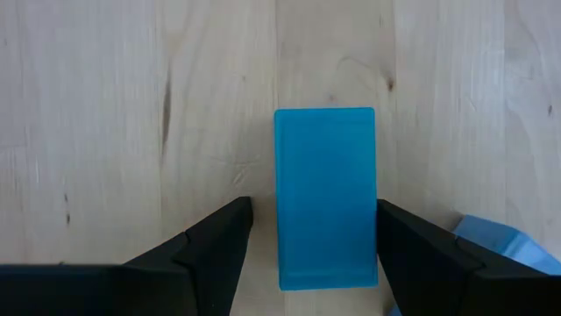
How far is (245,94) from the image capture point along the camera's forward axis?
105 mm

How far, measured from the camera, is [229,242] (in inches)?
3.16

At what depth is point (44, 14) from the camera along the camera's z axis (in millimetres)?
99

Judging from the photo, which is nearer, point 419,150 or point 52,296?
point 52,296

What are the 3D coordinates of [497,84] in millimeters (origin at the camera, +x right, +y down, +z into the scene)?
(87, -31, 113)

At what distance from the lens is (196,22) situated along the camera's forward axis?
0.103 m

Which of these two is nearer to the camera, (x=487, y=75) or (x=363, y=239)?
(x=363, y=239)

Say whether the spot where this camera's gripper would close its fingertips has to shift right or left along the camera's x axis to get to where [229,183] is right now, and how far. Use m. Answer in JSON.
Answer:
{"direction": "left", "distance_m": 0.030}

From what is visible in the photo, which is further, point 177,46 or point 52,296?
point 177,46

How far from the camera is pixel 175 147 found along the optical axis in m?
0.104

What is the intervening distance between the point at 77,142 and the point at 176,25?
0.055m

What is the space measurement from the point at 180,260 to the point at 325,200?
47 millimetres

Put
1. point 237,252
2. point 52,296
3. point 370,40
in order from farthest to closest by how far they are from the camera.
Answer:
point 370,40, point 237,252, point 52,296

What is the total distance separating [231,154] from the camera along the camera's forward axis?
0.346 feet

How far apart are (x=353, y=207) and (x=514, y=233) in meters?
0.056

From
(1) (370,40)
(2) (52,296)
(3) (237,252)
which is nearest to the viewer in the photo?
(2) (52,296)

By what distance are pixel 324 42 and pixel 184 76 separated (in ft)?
0.177

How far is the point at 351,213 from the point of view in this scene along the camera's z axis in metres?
0.090

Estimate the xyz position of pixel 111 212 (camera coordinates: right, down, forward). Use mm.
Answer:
(-62, 19, 102)

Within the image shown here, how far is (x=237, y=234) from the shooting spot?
87mm

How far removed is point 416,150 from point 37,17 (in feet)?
0.482

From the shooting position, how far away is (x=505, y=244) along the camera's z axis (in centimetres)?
9.3

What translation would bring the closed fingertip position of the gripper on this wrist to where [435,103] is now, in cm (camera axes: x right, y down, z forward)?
(5.0, -4.2, 0.2)

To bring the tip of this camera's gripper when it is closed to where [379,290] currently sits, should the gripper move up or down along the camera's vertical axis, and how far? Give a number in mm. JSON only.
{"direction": "down", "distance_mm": 32}

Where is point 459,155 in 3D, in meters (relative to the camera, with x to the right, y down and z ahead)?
(0.071, -0.002, 0.113)

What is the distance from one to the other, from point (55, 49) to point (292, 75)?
0.278 ft

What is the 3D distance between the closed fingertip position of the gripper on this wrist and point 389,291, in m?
0.046
